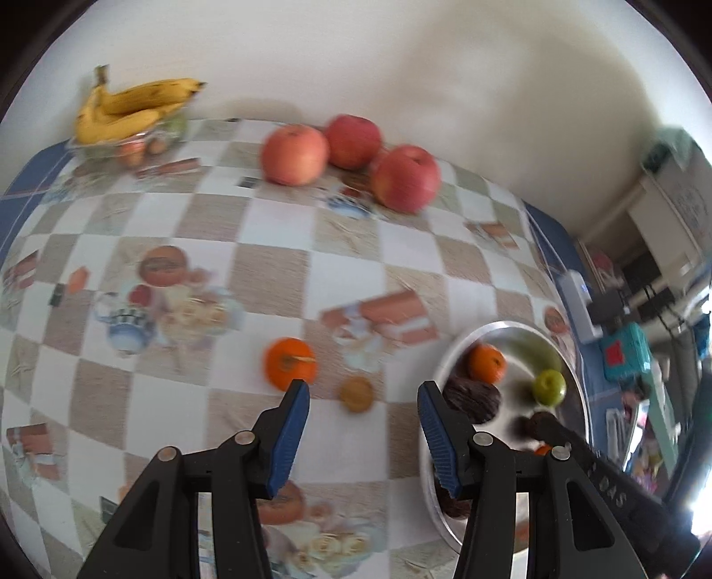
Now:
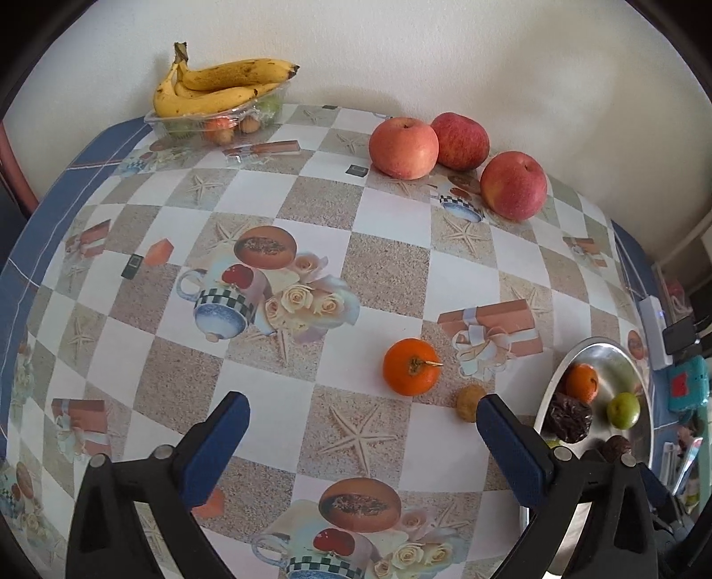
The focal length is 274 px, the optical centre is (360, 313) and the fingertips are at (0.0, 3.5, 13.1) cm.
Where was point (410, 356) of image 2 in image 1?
[281, 353]
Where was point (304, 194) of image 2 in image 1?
[198, 211]
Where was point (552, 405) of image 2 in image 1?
[449, 390]
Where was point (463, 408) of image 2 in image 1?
[348, 399]
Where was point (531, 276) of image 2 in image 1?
[421, 266]
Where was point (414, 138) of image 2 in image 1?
[300, 145]
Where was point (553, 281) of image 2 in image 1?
[449, 268]
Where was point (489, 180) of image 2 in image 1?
[379, 176]
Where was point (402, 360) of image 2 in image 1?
[275, 359]
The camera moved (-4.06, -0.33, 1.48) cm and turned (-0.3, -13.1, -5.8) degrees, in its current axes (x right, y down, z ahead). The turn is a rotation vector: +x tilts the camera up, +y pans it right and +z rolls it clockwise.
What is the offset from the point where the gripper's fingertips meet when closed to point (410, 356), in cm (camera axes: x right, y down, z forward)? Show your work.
Same point in image 1: (281, 353)
Lens distortion: small
Without the rotation = (281, 353) rotated by (0.3, 13.1, 5.8) degrees = (342, 345)
Shift in x = 342 - 410 = -68 px
Pixels from centre = 342 - 360 = -18 px
Depth = (focal length × move right - pixels from centre × move ahead) / shift = (274 × (-4.06) - (-18) × 1.48) / (-68) = (-1112.44 - (-26.64)) / (-68) = -1085.8 / (-68) = 16.0 cm
Right of the camera = (x - centre x) × depth / focal length = (410 - 360) × 16.0 / 274 = 2.9 cm
Down from the camera = (y - centre y) × depth / focal length = (356 - 313) × 16.0 / 274 = 2.5 cm
Offset = (right, down, depth) - fingertips = (2.9, 2.5, 16.0) - (0.0, 3.5, 13.1) = (2.9, -1.0, 2.9) cm
Between the fingers? no
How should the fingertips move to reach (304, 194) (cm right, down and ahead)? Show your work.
Same point in image 1: (198, 211)
Lens distortion: too large to triangulate
Depth ≈ 22.4 cm
Right of the camera ≈ -5.0 cm
Down from the camera ≈ -10.5 cm
Offset = (right, down, depth) - fingertips = (-5.0, -10.5, 22.4) - (0.0, 3.5, 13.1) = (-5.0, -14.0, 9.3) cm
Between the fingers? no
